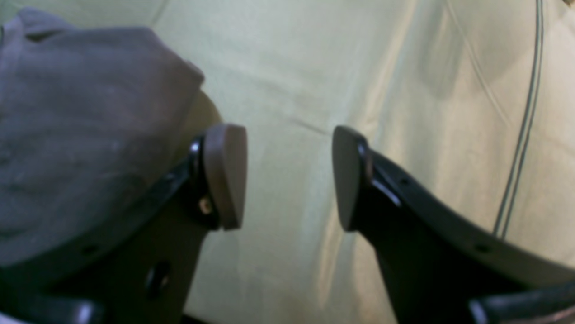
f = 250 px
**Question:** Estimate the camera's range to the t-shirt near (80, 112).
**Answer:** about 15.8 cm

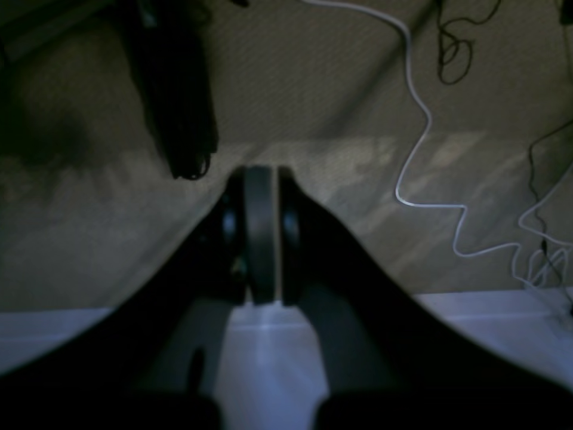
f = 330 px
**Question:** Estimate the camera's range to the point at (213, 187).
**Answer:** about 78.0 cm

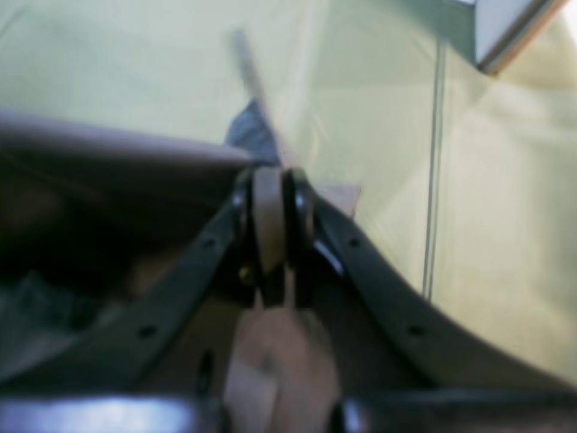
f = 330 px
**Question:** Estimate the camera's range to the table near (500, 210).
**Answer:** about 27.7 cm

